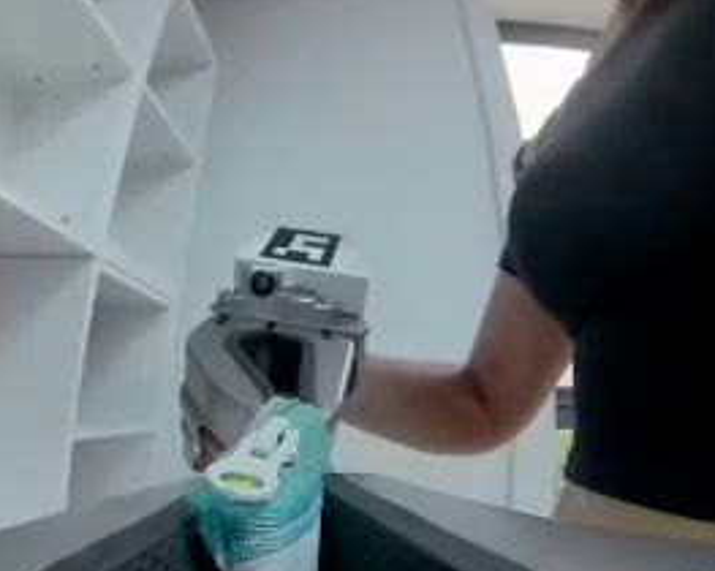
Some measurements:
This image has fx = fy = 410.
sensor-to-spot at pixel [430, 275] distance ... 97.3cm
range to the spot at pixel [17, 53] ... 46.8cm
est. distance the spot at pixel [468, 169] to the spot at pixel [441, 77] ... 31.6cm
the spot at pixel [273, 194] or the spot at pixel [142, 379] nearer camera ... the spot at pixel [142, 379]
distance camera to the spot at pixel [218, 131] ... 106.3cm
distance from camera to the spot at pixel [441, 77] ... 113.8cm
